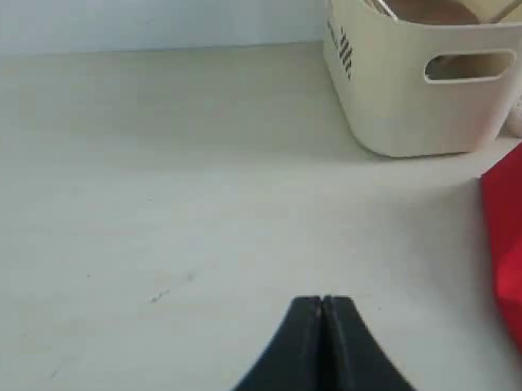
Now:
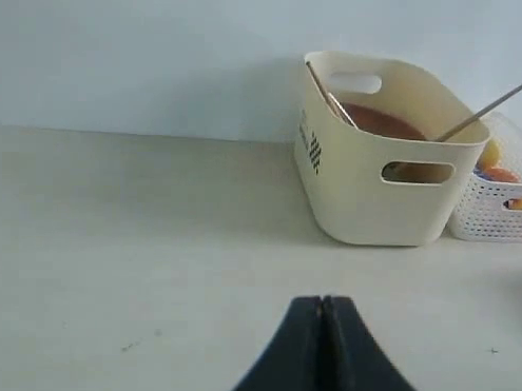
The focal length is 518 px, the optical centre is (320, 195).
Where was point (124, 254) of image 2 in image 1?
[145, 191]
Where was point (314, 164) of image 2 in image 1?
[346, 67]
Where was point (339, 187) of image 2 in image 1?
[375, 92]
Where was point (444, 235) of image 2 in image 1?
[502, 135]
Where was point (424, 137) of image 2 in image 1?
[476, 17]
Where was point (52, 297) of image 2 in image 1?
[72, 247]
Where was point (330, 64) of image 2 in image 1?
out of view
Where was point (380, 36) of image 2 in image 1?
out of view
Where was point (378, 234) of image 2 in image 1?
[424, 142]
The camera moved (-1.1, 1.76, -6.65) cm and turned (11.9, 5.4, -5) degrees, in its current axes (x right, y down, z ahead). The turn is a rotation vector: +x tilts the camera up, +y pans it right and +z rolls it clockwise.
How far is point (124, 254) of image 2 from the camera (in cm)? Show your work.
Same point in image 1: (145, 191)
Lens distortion: small
Without the rotation = (145, 191) rotated by (-11.9, -5.4, 5) degrees = (81, 283)
Shift in x = 81 − 124 = -43 px
Pixels from centre = 81 − 320 = -239 px
Depth = (focal length × move right − pixels from centre × move ahead) ÷ shift = (518 × (-1.1) − (-239) × (-6.65)) ÷ (-43) = (-569.8 − 1589.35) ÷ (-43) = -2159.15 ÷ (-43) = 50.2 cm
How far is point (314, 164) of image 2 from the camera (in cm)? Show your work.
Same point in image 1: (346, 67)
Lens distortion: small
Without the rotation = (346, 67) rotated by (-11.9, -5.4, 5) degrees = (303, 178)
Shift in y = 178 − 164 = 14 px
Pixels from centre = 178 − 195 = -17 px
Depth = (focal length × move down − pixels from centre × move ahead) ÷ shift = (518 × 1.76 − (-17) × (-6.65)) ÷ 14 = (911.68 − 113.05) ÷ 14 = 798.63 ÷ 14 = 57.0 cm
